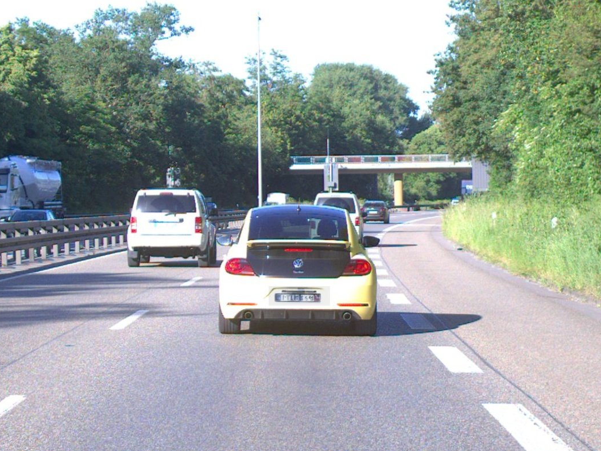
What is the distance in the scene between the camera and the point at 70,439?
12313mm

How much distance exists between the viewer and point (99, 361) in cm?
1801

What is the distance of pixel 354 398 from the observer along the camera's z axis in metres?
15.0

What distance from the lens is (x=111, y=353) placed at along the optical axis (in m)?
18.9

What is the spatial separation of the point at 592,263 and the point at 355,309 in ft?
43.9

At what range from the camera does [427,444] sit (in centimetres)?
1235

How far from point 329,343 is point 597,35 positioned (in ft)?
92.9

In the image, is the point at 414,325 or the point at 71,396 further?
the point at 414,325

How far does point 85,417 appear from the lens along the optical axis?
13.5m

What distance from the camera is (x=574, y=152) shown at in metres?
63.5

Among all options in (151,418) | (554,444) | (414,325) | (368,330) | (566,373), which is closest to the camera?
(554,444)

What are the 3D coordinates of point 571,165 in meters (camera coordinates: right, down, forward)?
(8.73, -1.91, 63.43)

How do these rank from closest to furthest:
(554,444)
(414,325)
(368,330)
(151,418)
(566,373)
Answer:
1. (554,444)
2. (151,418)
3. (566,373)
4. (368,330)
5. (414,325)

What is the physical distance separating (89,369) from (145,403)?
2.95 metres

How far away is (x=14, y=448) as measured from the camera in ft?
38.8

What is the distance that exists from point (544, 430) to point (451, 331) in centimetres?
964

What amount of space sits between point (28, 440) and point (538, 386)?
5.27 metres

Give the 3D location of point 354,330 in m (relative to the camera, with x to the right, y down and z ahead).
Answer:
(0.57, 1.09, 20.55)

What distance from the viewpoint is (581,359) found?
743 inches

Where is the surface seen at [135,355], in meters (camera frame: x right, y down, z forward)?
(-1.58, 1.23, 18.82)

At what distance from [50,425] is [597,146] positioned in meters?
47.3

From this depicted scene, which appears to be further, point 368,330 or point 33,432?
point 368,330

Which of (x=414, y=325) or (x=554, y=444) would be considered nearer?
(x=554, y=444)
